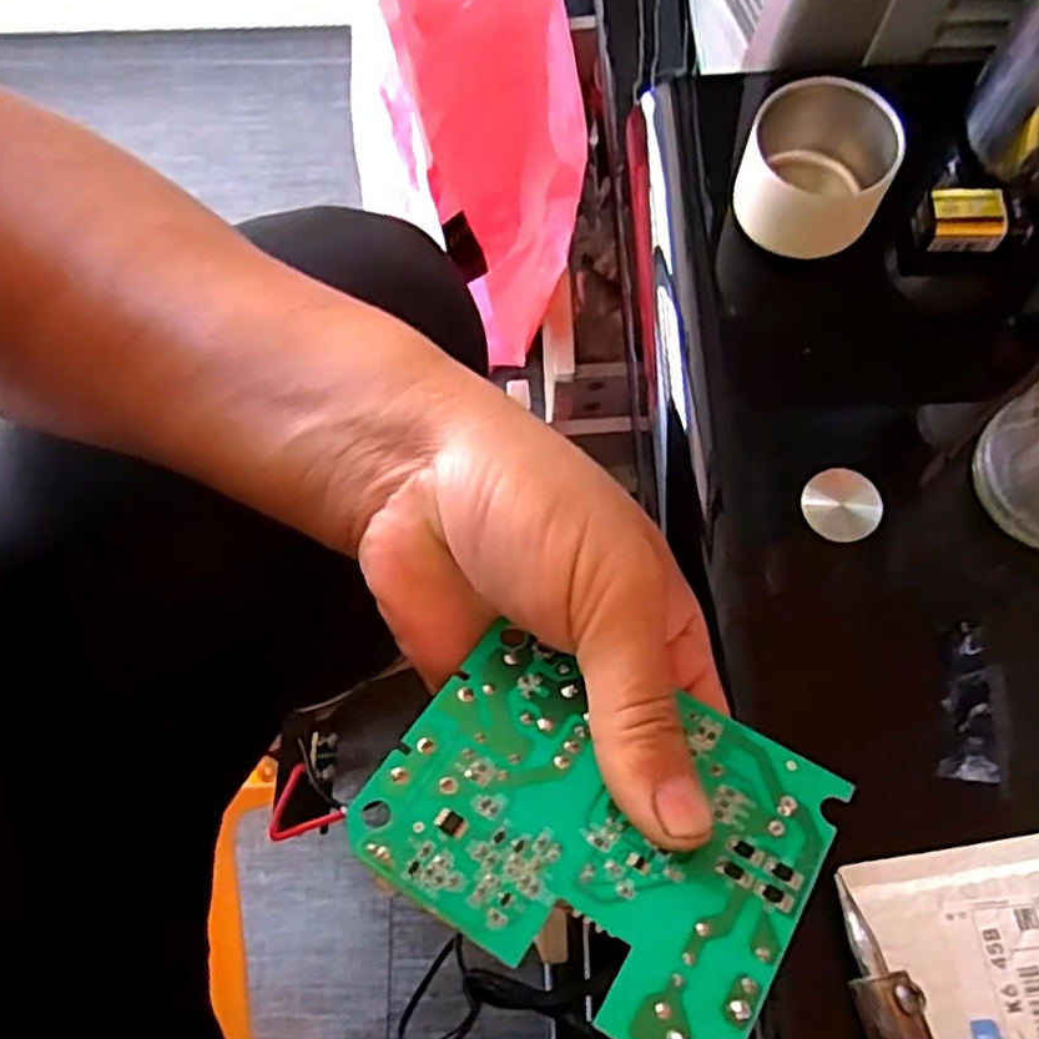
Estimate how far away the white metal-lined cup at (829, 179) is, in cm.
37.5
